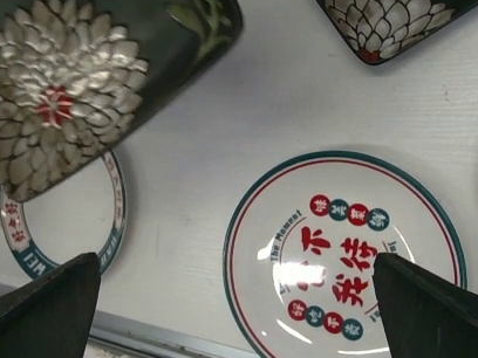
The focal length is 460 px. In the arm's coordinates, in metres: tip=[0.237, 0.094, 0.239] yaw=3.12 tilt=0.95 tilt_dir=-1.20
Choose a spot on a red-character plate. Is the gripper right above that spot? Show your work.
Red-character plate: pixel (311, 227)
Going straight down, the gripper lands at: (382, 222)
Gap right in the image: about -0.059 m
Gap up in the image: about -0.005 m
Image right, in the arm's axes = (cos(yaw), sin(yaw)) = (cos(3.12), sin(3.12)) = (-1.000, 0.022)
Image up, in the arm's axes = (-sin(yaw), cos(yaw)) = (-0.022, -1.000)
Move = gap right * image right + gap up * image up = -0.059 * (-1.000, 0.022) + (-0.005) * (-0.022, -1.000) = (0.059, 0.004) m
Target = tip + move = (0.237, 0.094) + (0.059, 0.004) = (0.296, 0.098) m
Length of the move = sqrt(0.059^2 + 0.004^2) = 0.059 m
Lined up (within 0.02 m)? 0.059 >= 0.02, so no
